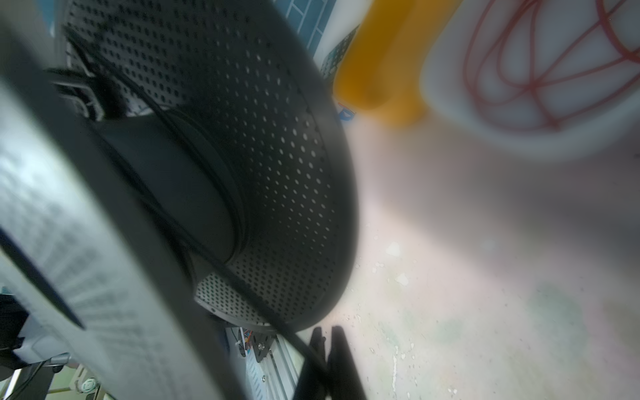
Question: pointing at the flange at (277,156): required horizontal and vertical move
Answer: Lining up the fingers on the flange at (277,156) means moving them 0.7 inches left and 2.6 inches up.

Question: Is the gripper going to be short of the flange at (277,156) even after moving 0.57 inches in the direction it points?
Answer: yes

